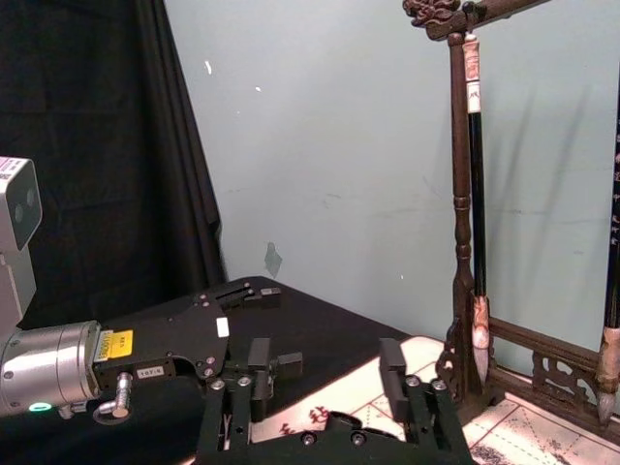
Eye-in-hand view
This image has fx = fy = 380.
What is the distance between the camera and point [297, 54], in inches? 22.5 inches
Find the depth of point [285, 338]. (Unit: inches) 21.4 inches
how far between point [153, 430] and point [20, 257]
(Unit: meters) 0.244 meters
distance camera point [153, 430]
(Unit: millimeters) 383 millimeters
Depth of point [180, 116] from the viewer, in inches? 34.5 inches
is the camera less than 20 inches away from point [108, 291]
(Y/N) N
